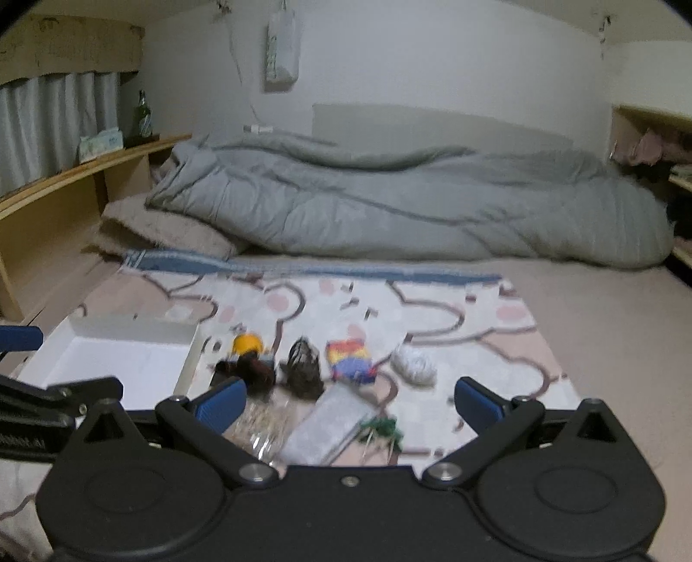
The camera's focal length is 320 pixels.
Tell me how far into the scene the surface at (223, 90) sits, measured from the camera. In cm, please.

106.9 cm

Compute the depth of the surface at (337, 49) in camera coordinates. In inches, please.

38.9 in

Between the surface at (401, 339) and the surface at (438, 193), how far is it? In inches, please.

19.9 in

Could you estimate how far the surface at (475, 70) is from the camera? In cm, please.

99.4 cm

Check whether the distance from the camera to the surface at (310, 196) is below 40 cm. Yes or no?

no

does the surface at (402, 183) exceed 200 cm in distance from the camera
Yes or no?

no

